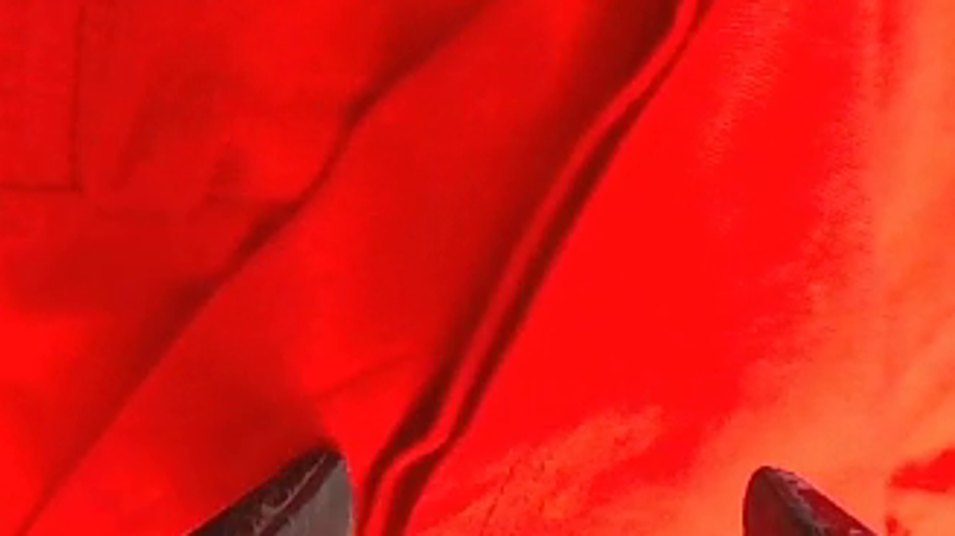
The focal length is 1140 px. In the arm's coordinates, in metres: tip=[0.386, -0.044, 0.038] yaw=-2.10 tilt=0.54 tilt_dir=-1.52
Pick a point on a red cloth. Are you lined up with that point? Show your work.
Red cloth: at (572, 77)
Spot straight below the gripper: (497, 423)
Error right in the picture ≈ 0.013 m
Error up in the picture ≈ 0.048 m
Picture right, in the arm's axes = (cos(yaw), sin(yaw)) = (cos(-2.10), sin(-2.10)) = (-0.505, -0.863)
Picture up, in the arm's axes = (-sin(yaw), cos(yaw)) = (0.863, -0.505)
Move = error right × picture right + error up × picture up = 0.013 × (-0.505, -0.863) + 0.048 × (0.863, -0.505) = (0.035, -0.035) m
Goal = tip + move = (0.386, -0.044) + (0.035, -0.035) = (0.421, -0.079) m
Distance to move = √(0.035² + (-0.035)²) = 0.049 m
Lined up (within 0.02 m)? 0.049 ≥ 0.02, so no
